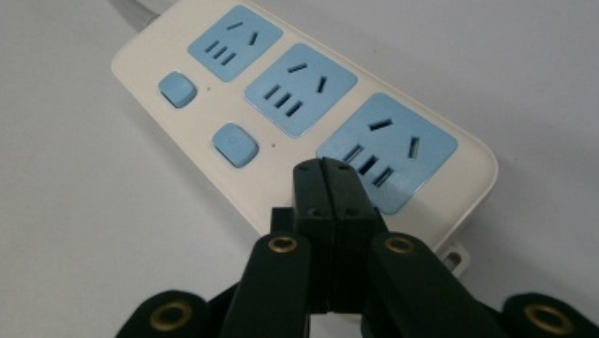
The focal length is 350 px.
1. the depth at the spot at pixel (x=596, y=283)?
0.116 metres
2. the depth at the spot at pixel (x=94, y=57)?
0.214 metres
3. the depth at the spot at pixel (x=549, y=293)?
0.117 metres
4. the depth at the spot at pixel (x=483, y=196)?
0.107 metres
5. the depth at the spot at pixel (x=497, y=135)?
0.142 metres
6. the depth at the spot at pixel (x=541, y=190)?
0.131 metres
